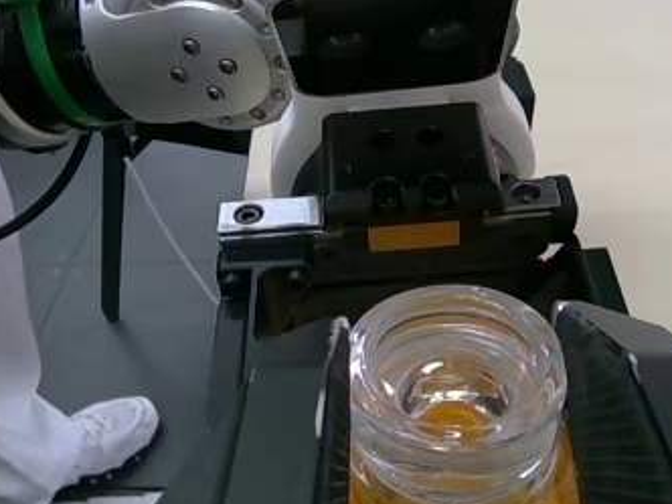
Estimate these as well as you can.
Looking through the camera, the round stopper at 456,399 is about 0.097m away.
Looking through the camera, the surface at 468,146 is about 0.156m away.
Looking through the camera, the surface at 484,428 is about 0.092m away.
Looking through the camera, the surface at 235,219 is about 0.159m away.
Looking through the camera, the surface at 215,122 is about 0.259m away.
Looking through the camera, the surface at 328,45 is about 0.128m away.
